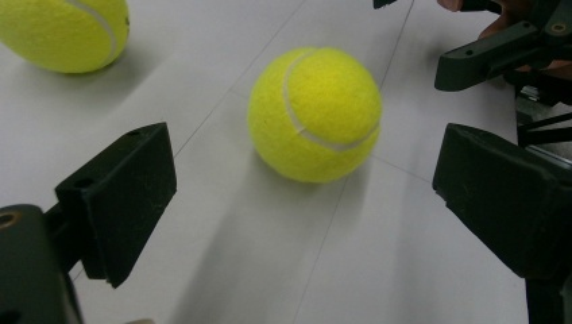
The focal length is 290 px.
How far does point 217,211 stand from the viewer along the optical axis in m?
0.150

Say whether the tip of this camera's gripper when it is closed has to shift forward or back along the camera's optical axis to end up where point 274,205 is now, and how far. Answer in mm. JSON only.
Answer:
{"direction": "forward", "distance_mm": 49}

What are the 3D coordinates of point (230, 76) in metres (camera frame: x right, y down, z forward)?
(-0.039, -0.060, 0.203)

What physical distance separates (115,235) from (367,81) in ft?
0.368

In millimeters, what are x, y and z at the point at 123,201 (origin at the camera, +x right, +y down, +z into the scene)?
(-38, 9, 69)

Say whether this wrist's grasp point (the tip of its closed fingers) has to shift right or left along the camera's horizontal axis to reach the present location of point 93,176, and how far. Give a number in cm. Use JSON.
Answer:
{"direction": "left", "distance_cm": 4.7}

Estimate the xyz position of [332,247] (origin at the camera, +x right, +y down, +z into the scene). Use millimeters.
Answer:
(24, 44, 150)

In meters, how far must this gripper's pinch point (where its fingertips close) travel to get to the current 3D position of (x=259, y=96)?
0.038

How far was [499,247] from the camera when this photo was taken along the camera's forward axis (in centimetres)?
7.2

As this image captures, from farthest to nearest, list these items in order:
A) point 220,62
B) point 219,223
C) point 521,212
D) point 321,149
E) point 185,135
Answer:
point 220,62, point 185,135, point 219,223, point 321,149, point 521,212

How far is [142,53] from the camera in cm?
19.9

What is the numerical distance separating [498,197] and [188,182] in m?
0.133

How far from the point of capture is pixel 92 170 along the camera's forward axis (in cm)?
6.5

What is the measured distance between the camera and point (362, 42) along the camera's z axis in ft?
0.835

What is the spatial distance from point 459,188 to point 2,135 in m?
0.208

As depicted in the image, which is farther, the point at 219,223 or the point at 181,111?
the point at 181,111

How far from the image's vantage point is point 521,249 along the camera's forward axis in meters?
0.066

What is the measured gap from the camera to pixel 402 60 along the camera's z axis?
0.251m

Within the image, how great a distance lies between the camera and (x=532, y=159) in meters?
0.067

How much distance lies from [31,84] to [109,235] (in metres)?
0.164

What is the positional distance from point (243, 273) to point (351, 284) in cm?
5.2

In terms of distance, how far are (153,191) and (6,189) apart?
10.8cm

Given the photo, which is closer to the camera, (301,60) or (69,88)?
(301,60)

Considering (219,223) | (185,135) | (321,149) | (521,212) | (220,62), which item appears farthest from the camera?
(220,62)

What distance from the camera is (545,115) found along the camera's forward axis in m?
1.410

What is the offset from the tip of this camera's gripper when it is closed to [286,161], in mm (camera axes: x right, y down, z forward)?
(-4, 4, 25)
